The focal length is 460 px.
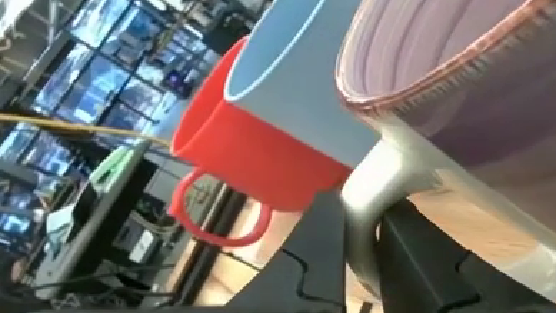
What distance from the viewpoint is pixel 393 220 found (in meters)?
0.088

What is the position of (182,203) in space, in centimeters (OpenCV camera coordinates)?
(-5.3, 2.7, 27.4)

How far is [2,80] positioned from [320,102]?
558.4 centimetres

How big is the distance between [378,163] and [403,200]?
0.012m

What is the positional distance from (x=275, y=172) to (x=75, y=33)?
5.134m

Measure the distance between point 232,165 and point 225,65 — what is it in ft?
0.290

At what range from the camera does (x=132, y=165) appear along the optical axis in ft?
3.838

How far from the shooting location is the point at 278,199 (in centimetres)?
29.3

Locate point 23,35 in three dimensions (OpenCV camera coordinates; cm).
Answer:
(-257.2, -124.7, 493.1)

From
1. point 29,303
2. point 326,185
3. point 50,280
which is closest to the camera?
point 326,185

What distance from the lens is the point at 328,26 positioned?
15.7cm

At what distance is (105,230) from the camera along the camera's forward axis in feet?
3.798

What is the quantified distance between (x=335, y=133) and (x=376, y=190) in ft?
0.305

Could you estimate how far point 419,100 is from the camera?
0.070 meters

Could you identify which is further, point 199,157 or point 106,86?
point 106,86

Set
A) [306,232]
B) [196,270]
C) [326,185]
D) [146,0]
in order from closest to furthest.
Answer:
1. [306,232]
2. [326,185]
3. [196,270]
4. [146,0]

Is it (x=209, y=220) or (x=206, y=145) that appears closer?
(x=206, y=145)

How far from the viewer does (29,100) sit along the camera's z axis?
15.839 ft

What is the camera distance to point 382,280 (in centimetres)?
9.5

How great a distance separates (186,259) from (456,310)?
846mm

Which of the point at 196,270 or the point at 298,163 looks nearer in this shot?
the point at 298,163

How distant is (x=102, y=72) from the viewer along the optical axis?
15.923ft

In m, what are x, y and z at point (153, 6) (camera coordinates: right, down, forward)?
(-1.235, -1.516, 4.739)
